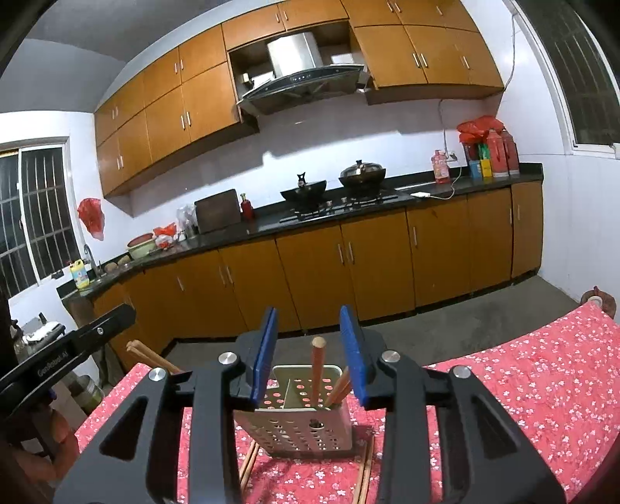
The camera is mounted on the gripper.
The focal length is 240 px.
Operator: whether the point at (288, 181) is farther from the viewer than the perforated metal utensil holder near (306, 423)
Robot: Yep.
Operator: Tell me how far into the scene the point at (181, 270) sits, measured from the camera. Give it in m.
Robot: Approximately 1.505m.
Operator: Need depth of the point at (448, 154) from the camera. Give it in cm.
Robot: Maybe 159.5cm.
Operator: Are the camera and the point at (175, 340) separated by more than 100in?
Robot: Nope.
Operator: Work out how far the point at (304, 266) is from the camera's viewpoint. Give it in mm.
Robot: Around 1398mm.
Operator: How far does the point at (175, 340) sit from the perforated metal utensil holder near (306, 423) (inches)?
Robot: That's roughly 80.1in.
